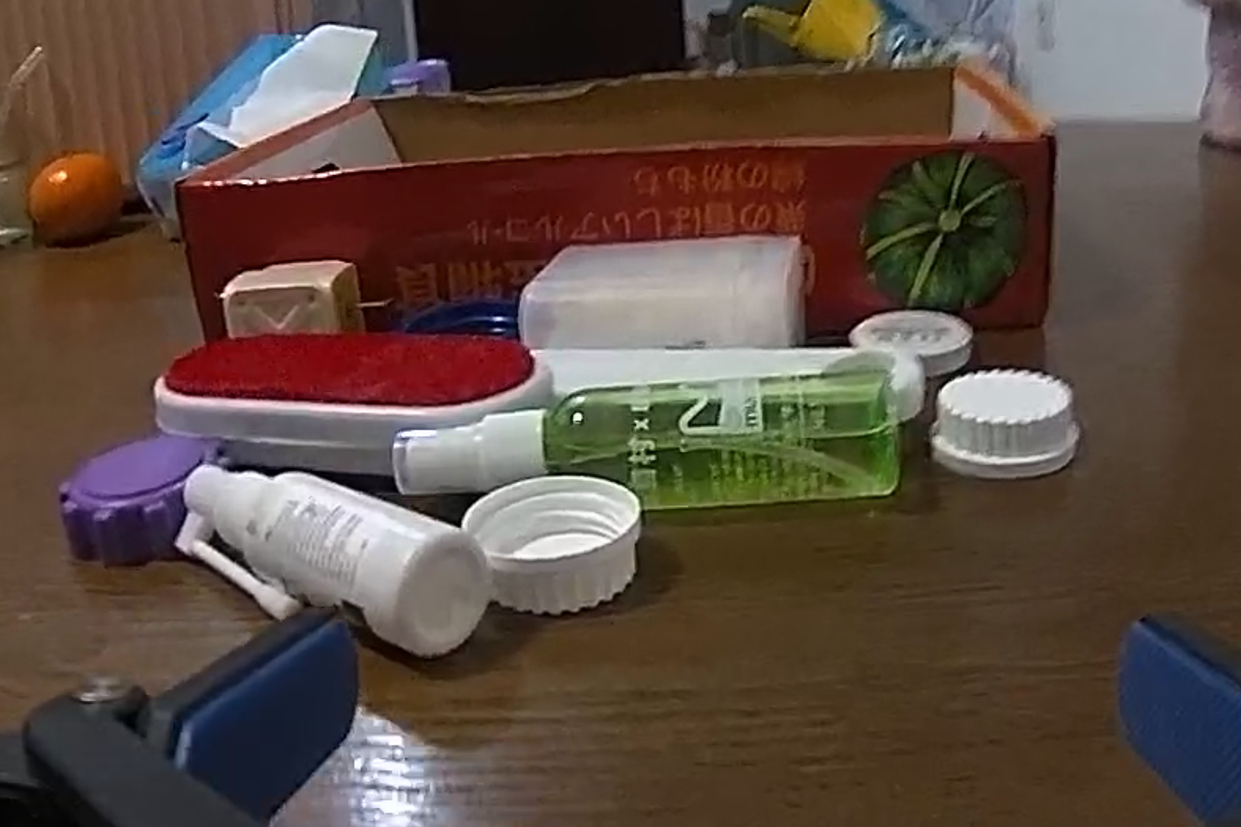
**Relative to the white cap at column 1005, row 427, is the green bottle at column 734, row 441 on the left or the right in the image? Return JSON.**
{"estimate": "left"}

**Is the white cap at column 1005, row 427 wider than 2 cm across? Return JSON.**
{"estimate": true}

